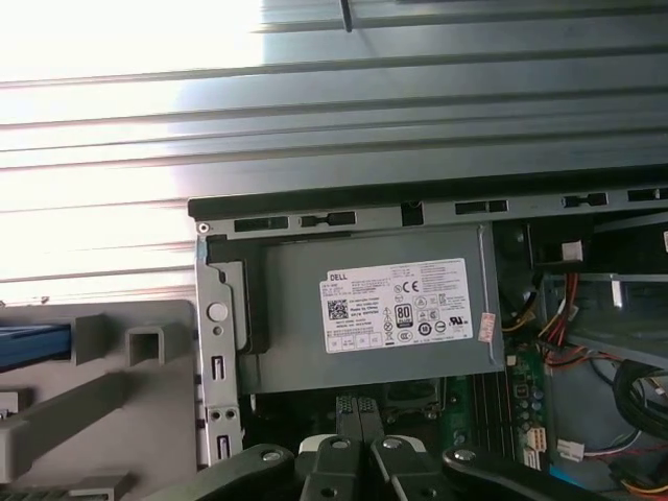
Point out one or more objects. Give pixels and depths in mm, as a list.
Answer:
- grey fixture (116,419): 359 mm
- blue plastic strip (31,348): 283 mm

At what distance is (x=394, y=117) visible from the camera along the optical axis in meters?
0.382

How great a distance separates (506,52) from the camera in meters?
0.388

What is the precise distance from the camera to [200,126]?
0.378 metres

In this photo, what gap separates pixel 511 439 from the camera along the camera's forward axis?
35.0 centimetres

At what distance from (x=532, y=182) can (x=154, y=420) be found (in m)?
0.351

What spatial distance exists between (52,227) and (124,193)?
0.235 feet

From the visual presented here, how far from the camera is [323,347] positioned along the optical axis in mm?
214

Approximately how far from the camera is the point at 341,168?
14.93 inches

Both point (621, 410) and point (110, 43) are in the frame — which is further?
point (110, 43)

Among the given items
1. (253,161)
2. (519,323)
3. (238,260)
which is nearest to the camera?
(238,260)

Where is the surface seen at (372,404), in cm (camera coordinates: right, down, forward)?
(1.4, 5.5, 15.2)

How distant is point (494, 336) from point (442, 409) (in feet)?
0.524

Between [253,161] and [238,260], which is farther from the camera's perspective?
[253,161]

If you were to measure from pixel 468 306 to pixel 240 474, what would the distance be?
6.16 inches

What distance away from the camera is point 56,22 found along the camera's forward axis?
0.380 meters

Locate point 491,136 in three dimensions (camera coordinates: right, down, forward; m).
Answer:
(0.147, -0.112, 0.384)

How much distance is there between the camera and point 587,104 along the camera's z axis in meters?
0.388
